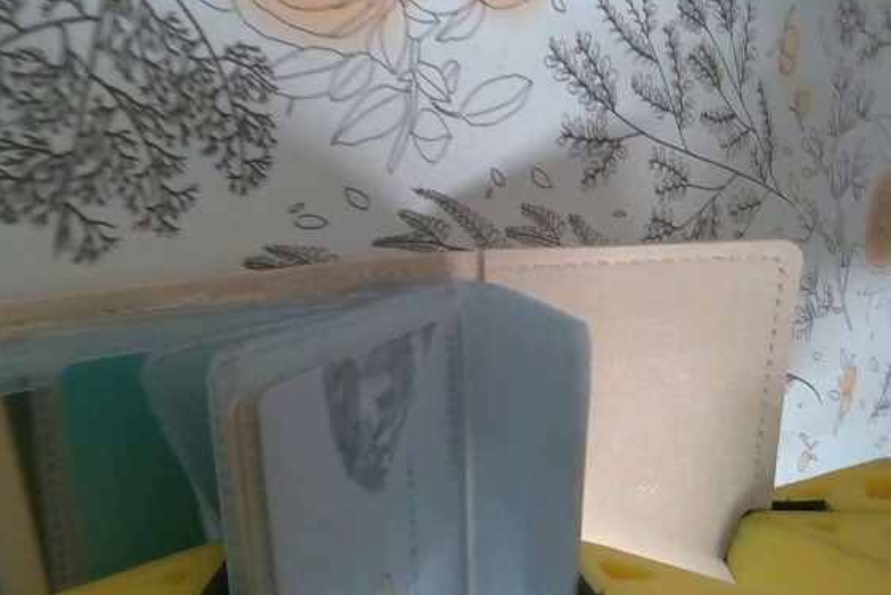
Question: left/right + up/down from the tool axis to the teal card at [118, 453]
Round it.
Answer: 4 cm to the left / 2 cm up

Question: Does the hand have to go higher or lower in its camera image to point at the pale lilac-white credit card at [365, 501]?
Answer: up

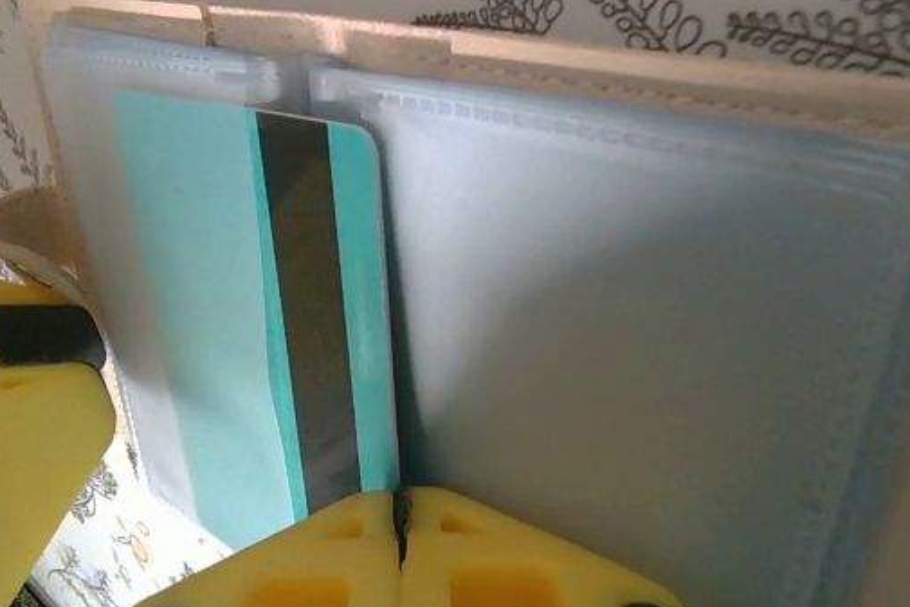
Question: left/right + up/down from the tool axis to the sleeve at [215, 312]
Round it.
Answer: 3 cm to the left / 2 cm up

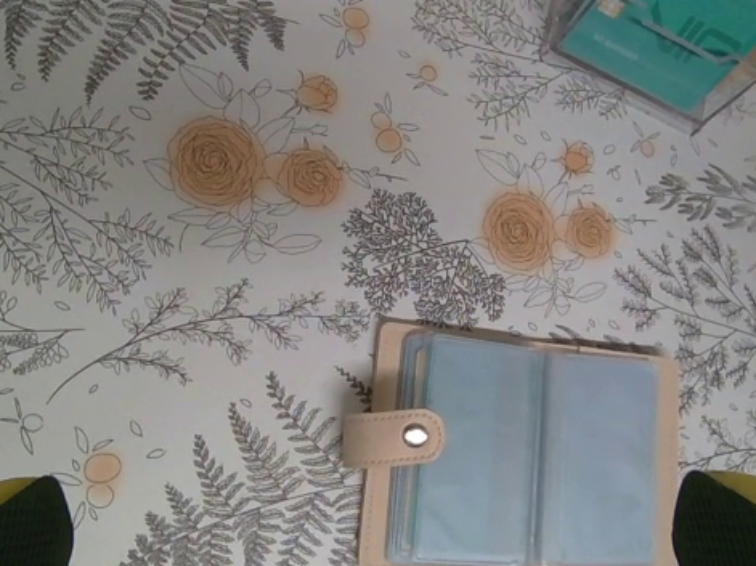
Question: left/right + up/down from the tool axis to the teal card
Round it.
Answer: 15 cm to the right / 5 cm up

